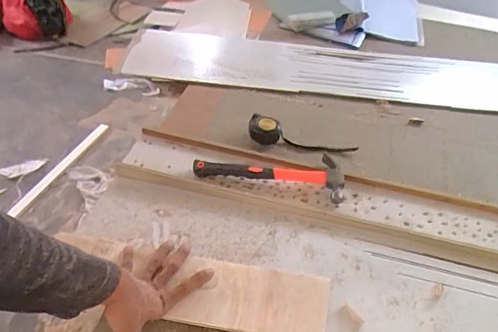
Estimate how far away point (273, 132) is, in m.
0.836
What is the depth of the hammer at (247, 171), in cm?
77.5
